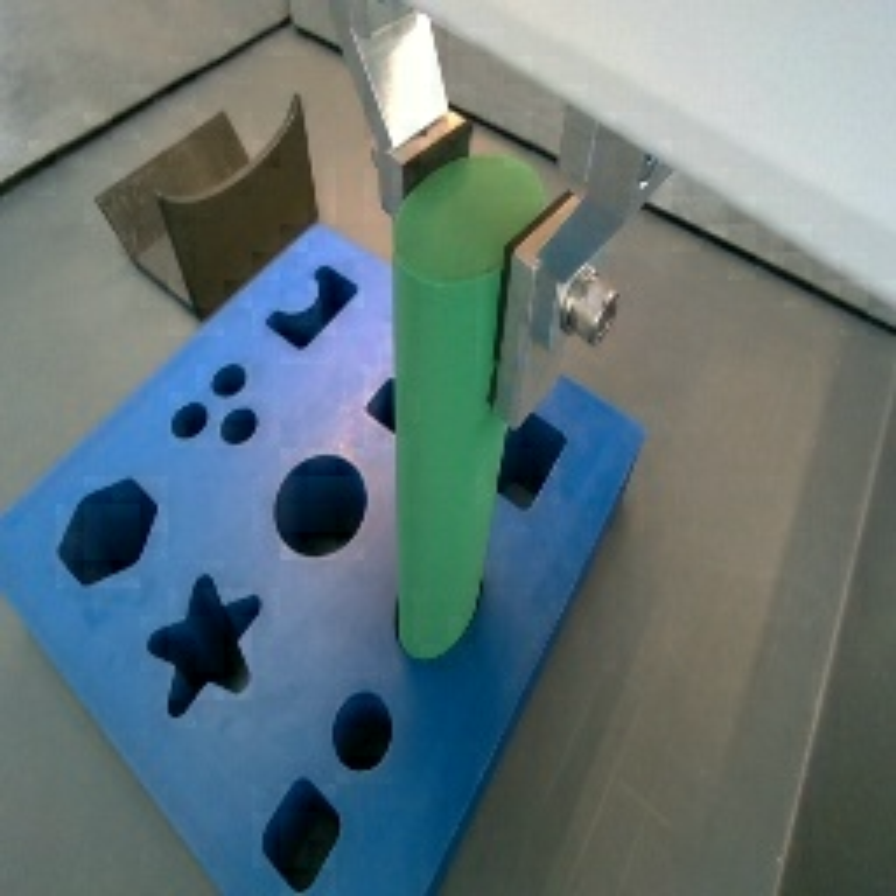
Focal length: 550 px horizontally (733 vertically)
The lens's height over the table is 0.264 metres.
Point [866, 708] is 0.023 metres above the table.
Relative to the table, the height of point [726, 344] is 0.000 metres.
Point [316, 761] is 0.049 metres above the table.
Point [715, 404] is 0.000 metres above the table.
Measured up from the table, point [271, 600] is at 0.049 metres.
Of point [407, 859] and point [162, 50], point [407, 859] is higher.
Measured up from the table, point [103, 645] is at 0.049 metres.
